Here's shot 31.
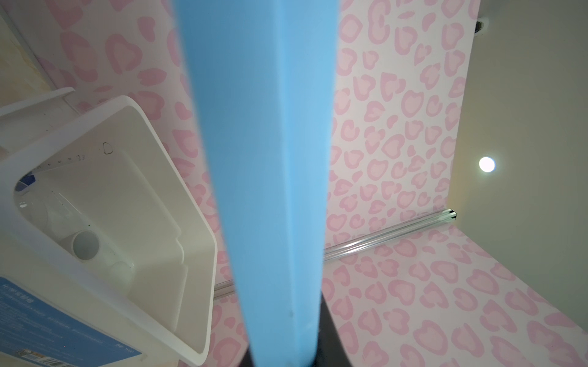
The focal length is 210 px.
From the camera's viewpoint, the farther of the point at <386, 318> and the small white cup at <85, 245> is the point at <386, 318>.
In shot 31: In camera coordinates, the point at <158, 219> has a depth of forty centimetres.
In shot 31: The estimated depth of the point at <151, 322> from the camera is twenty-two centimetres.
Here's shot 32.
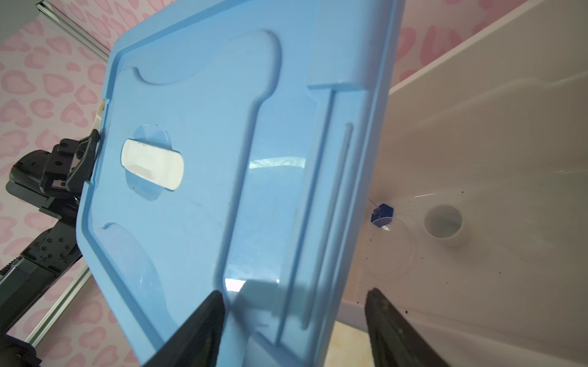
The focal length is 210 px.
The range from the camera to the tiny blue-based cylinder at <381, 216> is thirty-six centimetres.
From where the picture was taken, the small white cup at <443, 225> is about twenty-six centimetres away.
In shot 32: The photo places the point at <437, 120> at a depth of twenty-four centimetres.
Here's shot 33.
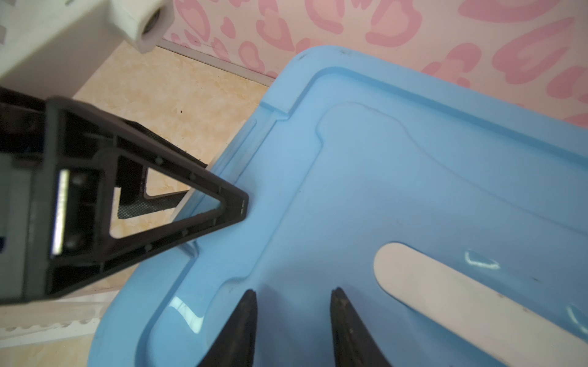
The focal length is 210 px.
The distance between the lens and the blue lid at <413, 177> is twelve centimetres.
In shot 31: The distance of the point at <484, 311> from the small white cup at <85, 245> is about eighty-seven centimetres.
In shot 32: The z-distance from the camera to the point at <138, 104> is nineteen centimetres.
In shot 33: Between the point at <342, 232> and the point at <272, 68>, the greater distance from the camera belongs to the point at <272, 68>.
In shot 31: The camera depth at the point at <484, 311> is fifty-three centimetres.
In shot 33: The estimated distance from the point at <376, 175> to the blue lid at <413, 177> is two centimetres.
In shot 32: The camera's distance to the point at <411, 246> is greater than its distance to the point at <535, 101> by eleven centimetres.
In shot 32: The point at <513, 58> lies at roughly eighteen centimetres from the camera.
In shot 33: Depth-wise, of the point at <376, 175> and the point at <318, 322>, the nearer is the point at <318, 322>.
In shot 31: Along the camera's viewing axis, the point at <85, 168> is thirty-two centimetres out.
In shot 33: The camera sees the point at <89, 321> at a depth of twenty-two centimetres.
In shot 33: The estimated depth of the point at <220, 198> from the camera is eleven centimetres.
